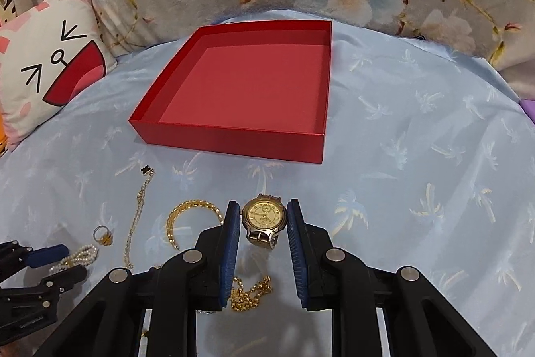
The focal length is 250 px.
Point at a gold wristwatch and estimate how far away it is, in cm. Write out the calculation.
Position in the image: (263, 215)
Endpoints: (255, 245), (270, 195)
Size in the image = √((270 - 255)² + (245 - 195)²) = 52 px
Real size ≈ 2.6 cm
Distance from the camera = focal length × real size / size in the image = 250 × 2.6 / 52 = 12.5 cm
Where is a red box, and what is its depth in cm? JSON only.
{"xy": [243, 88], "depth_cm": 35.3}
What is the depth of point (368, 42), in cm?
36.4
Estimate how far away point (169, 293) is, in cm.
5.9
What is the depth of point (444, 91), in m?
0.290
